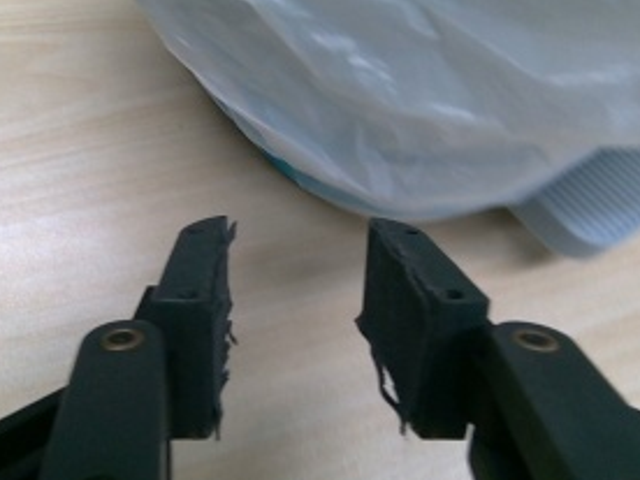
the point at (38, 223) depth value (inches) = 6
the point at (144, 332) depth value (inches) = 3
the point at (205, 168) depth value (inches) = 7
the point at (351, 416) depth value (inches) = 6
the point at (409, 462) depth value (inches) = 5
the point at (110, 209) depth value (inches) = 6
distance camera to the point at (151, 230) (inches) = 6
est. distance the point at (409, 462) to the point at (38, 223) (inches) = 5
